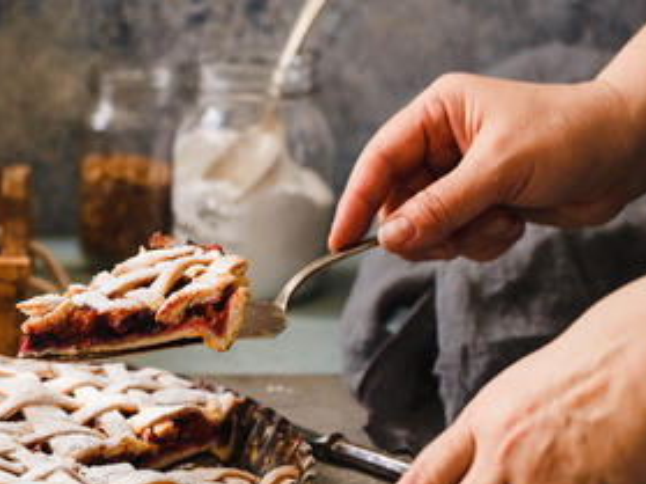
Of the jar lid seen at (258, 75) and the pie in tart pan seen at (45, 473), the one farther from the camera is the jar lid.
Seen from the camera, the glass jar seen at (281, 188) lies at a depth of 1.29 meters.
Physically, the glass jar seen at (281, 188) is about 0.14 meters in length.
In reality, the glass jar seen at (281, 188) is 0.10 meters wide.
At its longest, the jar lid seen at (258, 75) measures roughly 0.07 meters.
